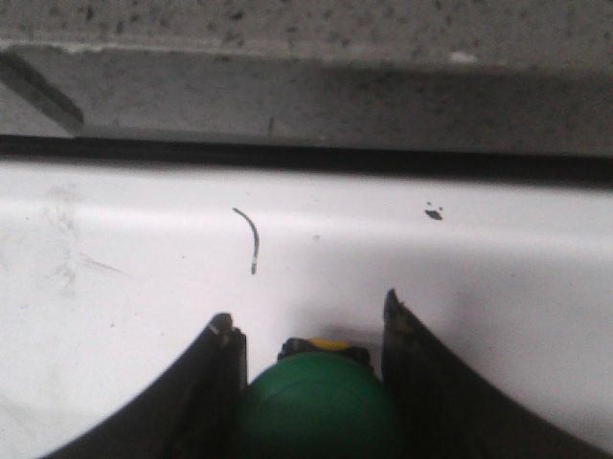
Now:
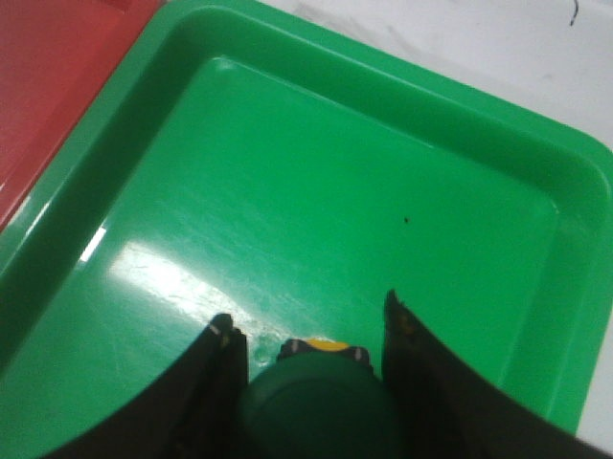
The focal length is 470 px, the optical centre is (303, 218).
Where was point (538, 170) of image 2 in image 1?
out of view
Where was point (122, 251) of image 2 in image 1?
out of view
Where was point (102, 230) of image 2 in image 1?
out of view
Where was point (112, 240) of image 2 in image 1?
out of view
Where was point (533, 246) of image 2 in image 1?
out of view
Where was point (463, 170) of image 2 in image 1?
out of view
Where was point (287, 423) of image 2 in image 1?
moved
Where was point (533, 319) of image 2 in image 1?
out of view
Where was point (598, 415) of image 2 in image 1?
out of view
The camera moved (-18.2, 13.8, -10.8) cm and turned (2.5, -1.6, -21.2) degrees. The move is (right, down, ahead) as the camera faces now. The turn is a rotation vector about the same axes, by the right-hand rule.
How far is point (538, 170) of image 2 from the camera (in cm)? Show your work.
Match in image 1: out of view, so can't triangulate
Depth ≈ 24.8 cm
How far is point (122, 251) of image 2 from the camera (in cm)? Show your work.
Match in image 1: out of view, so can't triangulate
Depth ≈ 24.4 cm
